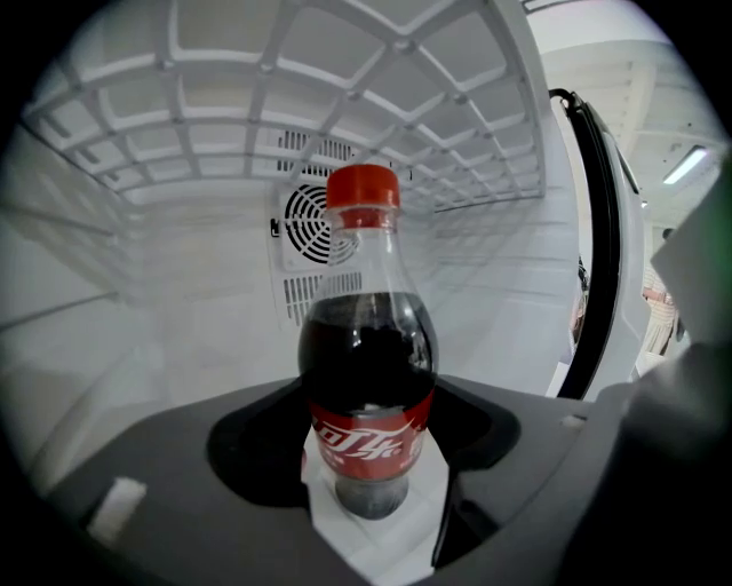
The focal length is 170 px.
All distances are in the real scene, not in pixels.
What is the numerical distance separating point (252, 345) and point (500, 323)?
0.288m

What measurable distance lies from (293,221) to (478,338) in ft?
0.899

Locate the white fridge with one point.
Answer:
(172, 343)

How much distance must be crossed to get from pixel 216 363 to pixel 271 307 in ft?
0.240

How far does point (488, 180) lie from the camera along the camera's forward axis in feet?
0.429

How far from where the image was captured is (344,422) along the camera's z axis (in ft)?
0.254

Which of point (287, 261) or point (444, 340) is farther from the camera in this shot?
point (444, 340)

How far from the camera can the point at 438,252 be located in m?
0.251

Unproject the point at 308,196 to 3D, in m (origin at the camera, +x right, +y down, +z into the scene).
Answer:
(-0.052, -0.087, 0.139)

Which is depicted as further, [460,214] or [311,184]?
[460,214]

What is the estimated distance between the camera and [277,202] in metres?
0.128

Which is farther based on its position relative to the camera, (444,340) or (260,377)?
(444,340)

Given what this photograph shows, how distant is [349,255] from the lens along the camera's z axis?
0.285 ft

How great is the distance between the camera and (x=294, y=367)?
0.164 meters

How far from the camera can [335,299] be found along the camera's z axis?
0.277 feet

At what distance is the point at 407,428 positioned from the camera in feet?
0.265

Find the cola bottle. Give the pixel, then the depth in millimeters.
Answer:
(367, 355), 76 millimeters

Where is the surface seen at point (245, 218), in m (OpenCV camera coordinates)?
(-0.098, -0.061, 0.117)

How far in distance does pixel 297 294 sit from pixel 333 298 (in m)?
0.084
